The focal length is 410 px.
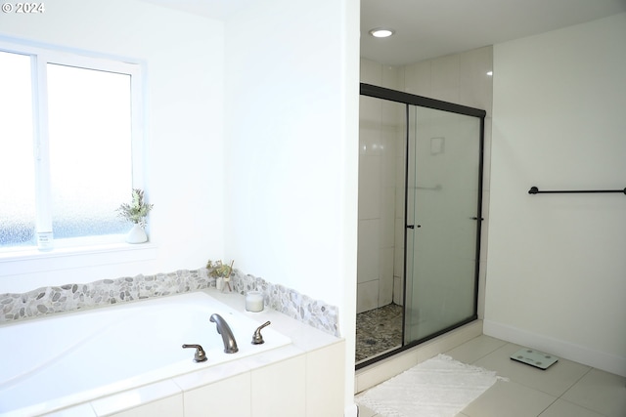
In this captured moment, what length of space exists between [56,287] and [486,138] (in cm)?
316

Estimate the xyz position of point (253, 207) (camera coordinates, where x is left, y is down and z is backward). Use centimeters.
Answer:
(38, -1, -258)

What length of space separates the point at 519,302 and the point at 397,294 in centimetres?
115

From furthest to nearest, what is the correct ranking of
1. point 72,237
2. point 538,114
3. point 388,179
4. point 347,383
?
point 388,179 → point 538,114 → point 72,237 → point 347,383

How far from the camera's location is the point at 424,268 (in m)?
2.92

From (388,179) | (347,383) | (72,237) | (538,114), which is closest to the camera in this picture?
(347,383)

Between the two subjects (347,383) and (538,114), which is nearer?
(347,383)

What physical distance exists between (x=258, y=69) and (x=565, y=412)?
2597 millimetres

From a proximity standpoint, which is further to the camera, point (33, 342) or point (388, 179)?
point (388, 179)

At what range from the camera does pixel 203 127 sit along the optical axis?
2.76 m

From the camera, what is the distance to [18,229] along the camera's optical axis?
2.24 m

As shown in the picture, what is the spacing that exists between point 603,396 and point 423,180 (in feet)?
5.44

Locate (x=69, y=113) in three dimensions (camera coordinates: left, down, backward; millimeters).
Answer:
(1429, -558, -2387)

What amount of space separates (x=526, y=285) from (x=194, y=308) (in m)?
2.40

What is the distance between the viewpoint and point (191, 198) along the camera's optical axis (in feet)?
8.98

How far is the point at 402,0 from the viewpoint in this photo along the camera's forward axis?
7.83 feet

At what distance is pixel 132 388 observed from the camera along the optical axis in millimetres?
1481

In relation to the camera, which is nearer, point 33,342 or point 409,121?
point 33,342

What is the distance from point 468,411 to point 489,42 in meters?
2.60

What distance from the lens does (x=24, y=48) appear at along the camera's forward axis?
2.19 meters

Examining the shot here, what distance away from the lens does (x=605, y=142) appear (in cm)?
261

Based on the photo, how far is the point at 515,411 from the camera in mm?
2201

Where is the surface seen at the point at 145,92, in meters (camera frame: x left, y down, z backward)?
(1.06, -0.73, -2.56)
